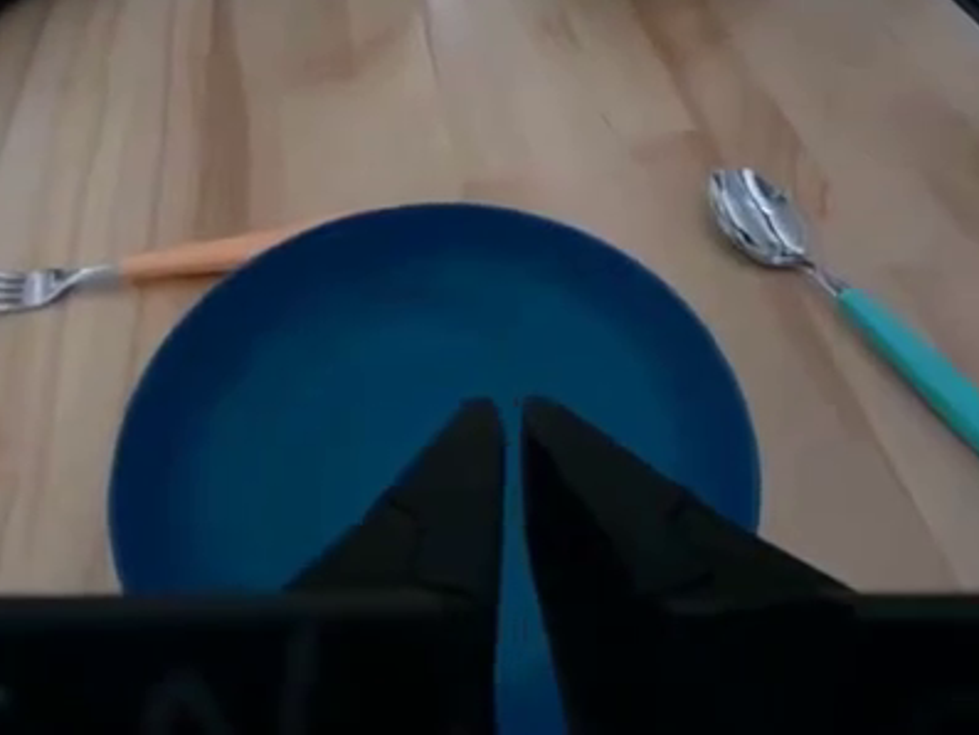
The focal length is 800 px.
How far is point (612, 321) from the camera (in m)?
0.302
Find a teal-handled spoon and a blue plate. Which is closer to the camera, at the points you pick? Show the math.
Teal-handled spoon: at (753, 213), depth ~ 36.4 cm
Blue plate: at (430, 307), depth ~ 32.3 cm
Depths: 32.3 < 36.4
Answer: blue plate
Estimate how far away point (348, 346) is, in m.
0.316
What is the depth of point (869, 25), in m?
0.476
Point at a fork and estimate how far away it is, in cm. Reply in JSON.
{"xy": [13, 297], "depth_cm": 35.7}
